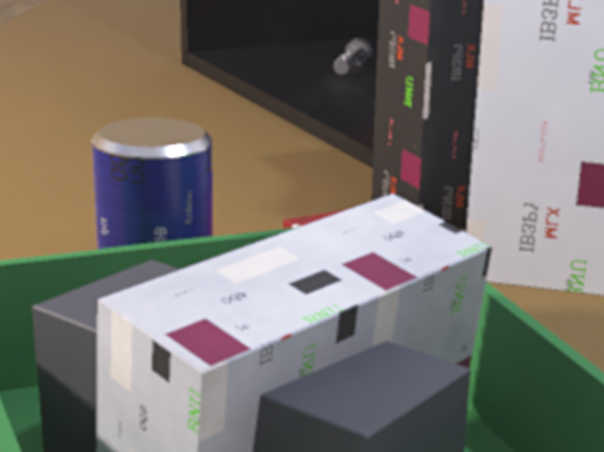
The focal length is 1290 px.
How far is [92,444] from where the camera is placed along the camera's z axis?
595 millimetres

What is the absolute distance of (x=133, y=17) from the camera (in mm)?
1617

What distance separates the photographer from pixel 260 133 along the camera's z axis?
3.842ft

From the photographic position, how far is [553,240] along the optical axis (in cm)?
83.9
